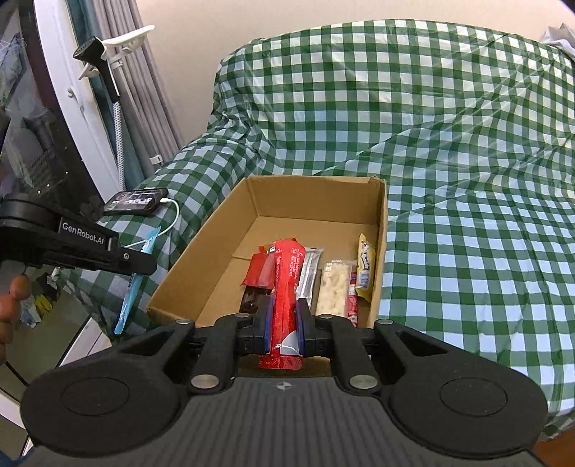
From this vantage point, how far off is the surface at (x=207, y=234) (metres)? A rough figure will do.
roughly 0.43m

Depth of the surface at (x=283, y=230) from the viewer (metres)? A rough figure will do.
roughly 0.53m

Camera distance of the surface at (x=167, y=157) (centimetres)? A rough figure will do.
roughly 102cm

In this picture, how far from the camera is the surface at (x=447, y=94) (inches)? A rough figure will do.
roughly 21in

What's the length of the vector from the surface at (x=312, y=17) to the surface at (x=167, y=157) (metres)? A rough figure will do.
roughly 0.78m

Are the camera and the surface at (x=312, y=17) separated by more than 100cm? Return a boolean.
false

